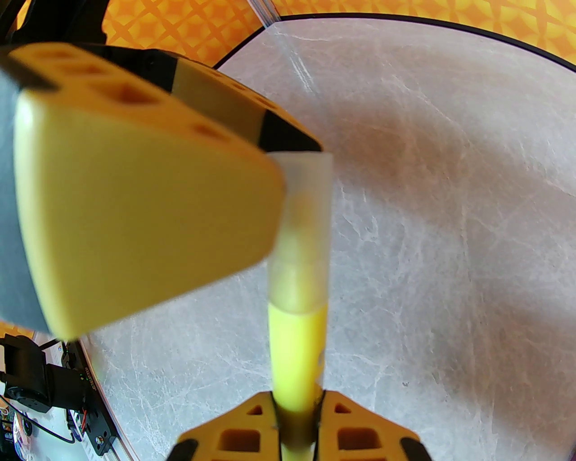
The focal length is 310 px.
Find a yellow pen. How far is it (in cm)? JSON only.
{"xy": [299, 261], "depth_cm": 6.4}
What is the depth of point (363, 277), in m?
0.23
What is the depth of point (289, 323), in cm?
6.8
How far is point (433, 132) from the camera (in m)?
0.25
